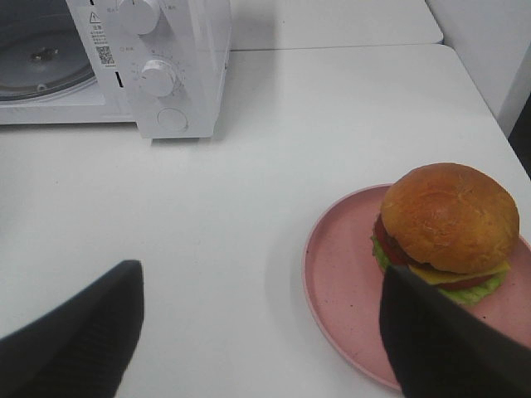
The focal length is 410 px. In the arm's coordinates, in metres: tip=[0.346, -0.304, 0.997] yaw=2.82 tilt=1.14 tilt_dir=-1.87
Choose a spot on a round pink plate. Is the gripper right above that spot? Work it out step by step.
Round pink plate: pixel (339, 274)
Spot straight below the gripper: below the picture
Offset right in the picture ≈ 0.064 m
Offset up in the picture ≈ 0.148 m
Picture right, in the arm's axes = (cos(yaw), sin(yaw)) = (cos(2.82), sin(2.82)) = (-0.949, 0.316)
Picture up, in the arm's axes = (-sin(yaw), cos(yaw)) = (-0.316, -0.949)
Move = offset right · picture right + offset up · picture up = 0.064 · (-0.949, 0.316) + 0.148 · (-0.316, -0.949) = (-0.108, -0.120) m
Goal = tip + move = (0.346, -0.304) + (-0.108, -0.120) = (0.238, -0.424) m
Length of the move = √((-0.108)² + (-0.120)²) = 0.161 m
Lined up (within 0.02 m)? 0.161 ≥ 0.02, so no
